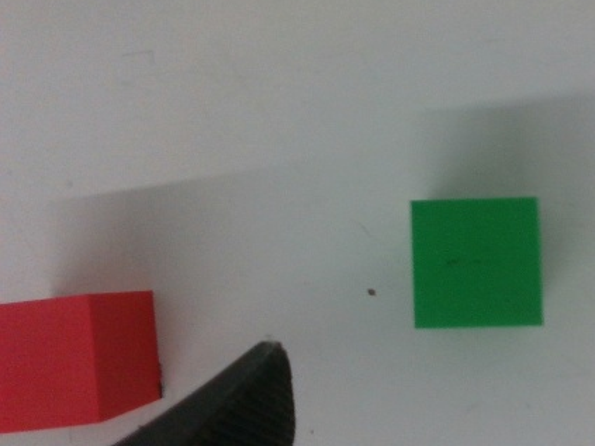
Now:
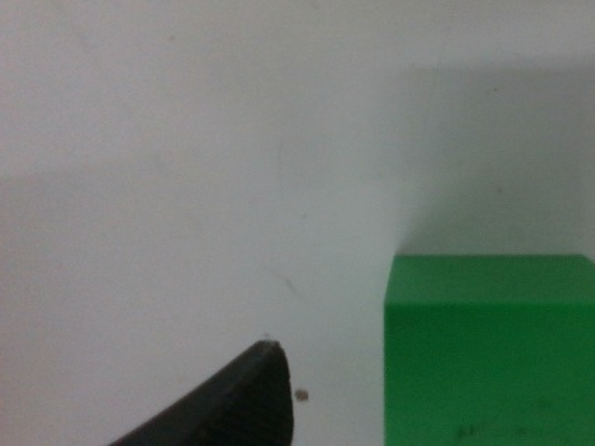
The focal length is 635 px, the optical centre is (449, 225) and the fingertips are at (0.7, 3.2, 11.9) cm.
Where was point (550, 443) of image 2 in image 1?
[494, 270]
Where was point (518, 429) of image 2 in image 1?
[475, 260]
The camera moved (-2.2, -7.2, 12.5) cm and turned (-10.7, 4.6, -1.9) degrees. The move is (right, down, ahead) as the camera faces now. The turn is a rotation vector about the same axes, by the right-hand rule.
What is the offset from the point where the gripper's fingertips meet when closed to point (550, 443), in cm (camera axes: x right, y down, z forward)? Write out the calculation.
Match in image 1: (494, 270)
Lens distortion: small
Corrected for the turn = (494, 270) rotated by (10.7, -4.6, 1.9) degrees = (443, 152)
Parallax in y = 152 - 443 = -291 px
Pixels from centre = 152 - 225 = -73 px
Depth = (focal length * move down - pixels from centre * move ahead) / parallax = (635 * (-7.2) - (-73) * 12.5) / (-291) = (-4572 - (-912.5)) / (-291) = -3659.5 / (-291) = 12.6 cm
Right of the camera = (x - centre x) * depth / focal length = (550 - 449) * 12.6 / 635 = 2.0 cm
Down from the camera = (y - centre y) * depth / focal length = (443 - 225) * 12.6 / 635 = 4.3 cm
Offset = (right, down, depth) - fingertips = (2.0, 4.3, 12.6) - (0.7, 3.2, 11.9) = (1.3, 1.1, 0.7) cm
Between the fingers? maybe
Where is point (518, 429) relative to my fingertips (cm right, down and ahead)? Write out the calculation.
Match in image 1: (475, 260)
Lens distortion: small
Corrected for the turn = (475, 260) rotated by (10.7, -4.6, 1.9) degrees = (425, 141)
Parallax in y = 141 - 429 = -288 px
Pixels from centre = 141 - 225 = -84 px
Depth = (focal length * move down - pixels from centre * move ahead) / parallax = (635 * (-7.2) - (-84) * 12.5) / (-288) = (-4572 - (-1050)) / (-288) = -3522 / (-288) = 12.2 cm
Right of the camera = (x - centre x) * depth / focal length = (518 - 449) * 12.2 / 635 = 1.3 cm
Down from the camera = (y - centre y) * depth / focal length = (429 - 225) * 12.2 / 635 = 3.9 cm
Offset = (right, down, depth) - fingertips = (1.3, 3.9, 12.2) - (0.7, 3.2, 11.9) = (0.6, 0.7, 0.3) cm
Between the fingers? yes
